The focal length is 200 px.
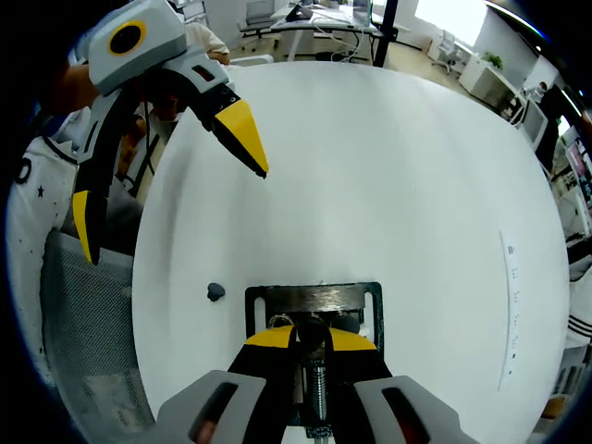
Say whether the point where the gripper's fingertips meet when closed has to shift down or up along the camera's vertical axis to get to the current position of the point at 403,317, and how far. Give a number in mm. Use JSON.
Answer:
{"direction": "down", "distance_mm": 28}

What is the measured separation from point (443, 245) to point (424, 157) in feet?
0.455

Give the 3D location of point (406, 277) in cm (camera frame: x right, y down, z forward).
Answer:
(11.3, 4.7, 19.4)

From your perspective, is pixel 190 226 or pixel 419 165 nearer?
pixel 190 226

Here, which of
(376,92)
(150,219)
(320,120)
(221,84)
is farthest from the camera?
(376,92)

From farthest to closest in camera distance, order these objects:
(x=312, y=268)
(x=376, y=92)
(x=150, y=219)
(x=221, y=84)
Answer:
(x=376, y=92) → (x=150, y=219) → (x=312, y=268) → (x=221, y=84)

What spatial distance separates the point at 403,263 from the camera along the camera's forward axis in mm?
199

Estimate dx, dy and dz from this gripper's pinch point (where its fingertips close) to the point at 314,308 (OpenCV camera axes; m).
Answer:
(0.003, -0.005, 0.019)

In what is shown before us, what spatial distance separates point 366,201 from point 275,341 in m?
0.186

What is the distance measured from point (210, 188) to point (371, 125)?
0.841ft

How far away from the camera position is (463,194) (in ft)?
0.744

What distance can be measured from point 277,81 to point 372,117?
208 mm

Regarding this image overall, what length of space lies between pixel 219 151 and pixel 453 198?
0.351 meters

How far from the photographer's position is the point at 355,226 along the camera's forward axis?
8.36 inches

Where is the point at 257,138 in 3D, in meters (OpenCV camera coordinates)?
(-0.027, -0.055, 0.099)

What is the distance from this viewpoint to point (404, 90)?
1.016ft

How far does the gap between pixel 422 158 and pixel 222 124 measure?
27.7cm

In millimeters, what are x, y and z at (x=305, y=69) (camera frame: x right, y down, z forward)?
(2, -373, 327)

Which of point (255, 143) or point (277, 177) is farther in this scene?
point (277, 177)

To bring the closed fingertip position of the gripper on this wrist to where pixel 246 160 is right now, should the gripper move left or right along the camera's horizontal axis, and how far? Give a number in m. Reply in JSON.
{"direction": "left", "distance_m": 0.038}

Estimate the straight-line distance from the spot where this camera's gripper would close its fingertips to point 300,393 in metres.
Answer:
0.085

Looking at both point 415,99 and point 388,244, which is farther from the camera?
point 415,99

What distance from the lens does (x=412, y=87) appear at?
31.8 centimetres

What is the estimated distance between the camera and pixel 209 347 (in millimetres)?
172

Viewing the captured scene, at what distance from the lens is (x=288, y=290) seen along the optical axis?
15.0 cm

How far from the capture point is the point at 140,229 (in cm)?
21.5

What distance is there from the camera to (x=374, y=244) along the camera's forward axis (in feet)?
0.675
